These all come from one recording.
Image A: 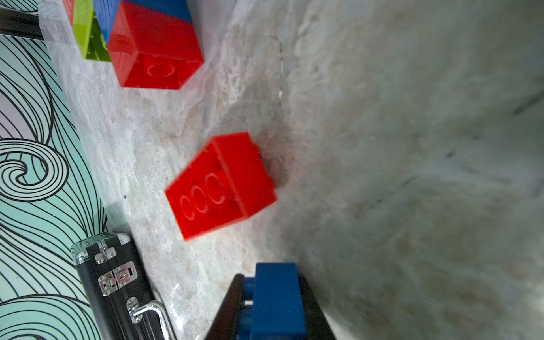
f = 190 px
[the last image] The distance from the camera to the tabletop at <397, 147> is 6 cm.
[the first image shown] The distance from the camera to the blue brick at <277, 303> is 7 cm.
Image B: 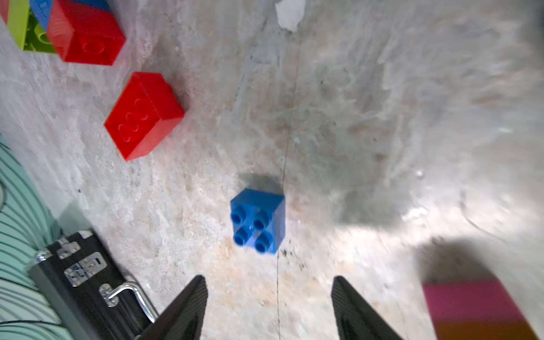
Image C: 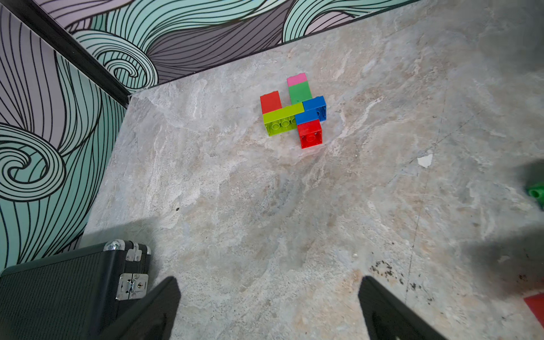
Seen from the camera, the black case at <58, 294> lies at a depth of 23 cm.
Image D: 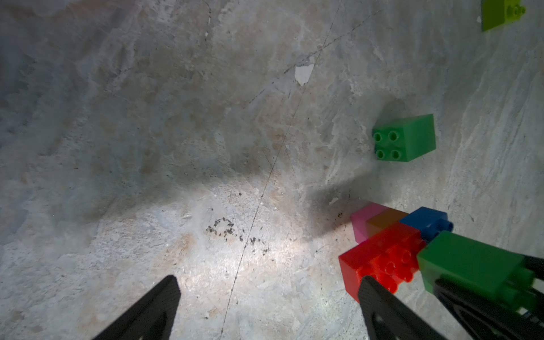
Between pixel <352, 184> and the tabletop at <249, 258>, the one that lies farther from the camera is pixel <352, 184>.
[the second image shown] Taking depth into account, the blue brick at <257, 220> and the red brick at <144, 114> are 10 cm apart.
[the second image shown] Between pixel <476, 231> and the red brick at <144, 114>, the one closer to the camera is pixel <476, 231>.
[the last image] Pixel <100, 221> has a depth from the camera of 13 cm.
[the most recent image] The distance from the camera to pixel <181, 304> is 15 cm.
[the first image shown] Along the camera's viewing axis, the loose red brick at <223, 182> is 8 cm out.
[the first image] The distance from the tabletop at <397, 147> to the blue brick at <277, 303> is 7 cm.
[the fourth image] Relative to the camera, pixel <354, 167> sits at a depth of 19 cm.
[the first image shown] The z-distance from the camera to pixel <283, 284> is 8 cm.
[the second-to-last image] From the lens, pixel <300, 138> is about 28 cm away.
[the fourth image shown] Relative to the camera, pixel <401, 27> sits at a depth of 19 cm.
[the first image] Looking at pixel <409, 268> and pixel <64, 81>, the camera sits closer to pixel <409, 268>.
